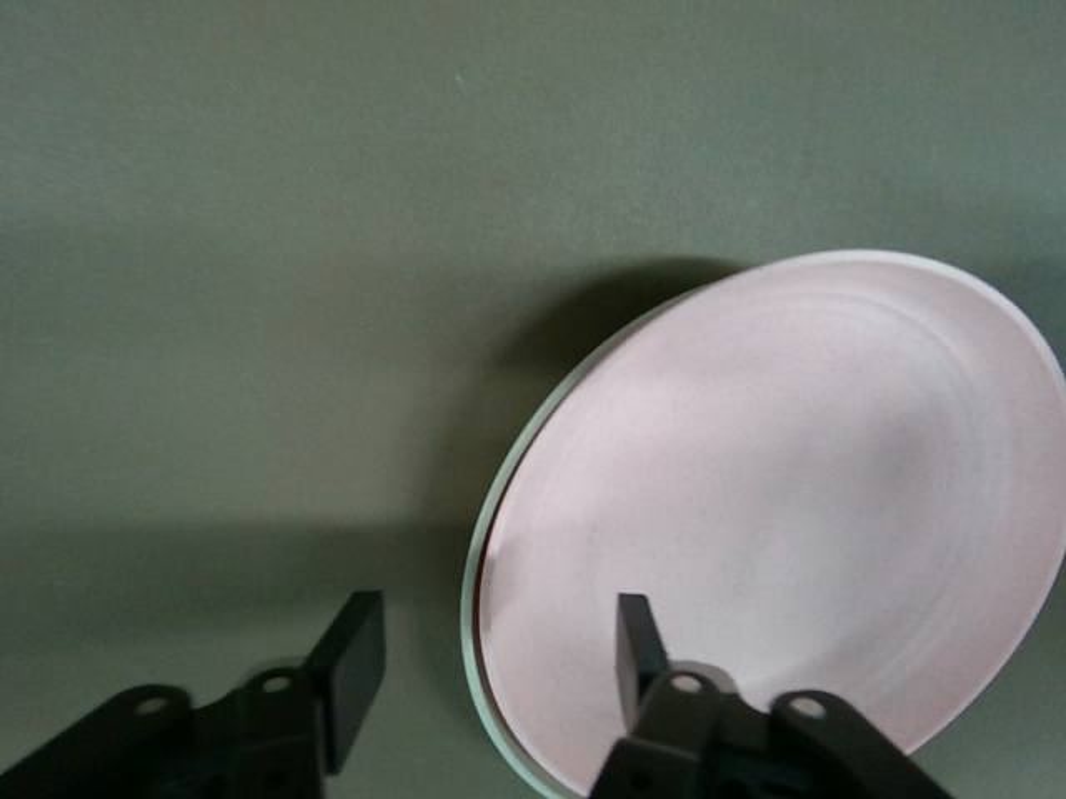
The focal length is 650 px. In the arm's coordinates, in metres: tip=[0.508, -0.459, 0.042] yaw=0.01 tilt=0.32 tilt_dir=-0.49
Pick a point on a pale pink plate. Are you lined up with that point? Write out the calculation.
Pale pink plate: at (811, 456)
Where the gripper would land: (488, 627)
Gap right in the picture ≈ 0.116 m
Gap up in the picture ≈ 0.030 m
Picture right, in the arm's axes = (cos(yaw), sin(yaw)) = (cos(0.01), sin(0.01)) = (1.000, 0.010)
Picture up, in the arm's axes = (-sin(yaw), cos(yaw)) = (-0.010, 1.000)
Move = gap right × picture right + gap up × picture up = 0.116 × (1.000, 0.010) + 0.030 × (-0.010, 1.000) = (0.116, 0.031) m
New position = tip + move = (0.508, -0.459) + (0.116, 0.031) = (0.624, -0.428) m
Length of the move = √(0.116² + 0.031²) = 0.120 m
Lined up (within 0.02 m)? 0.120 ≥ 0.02, so no
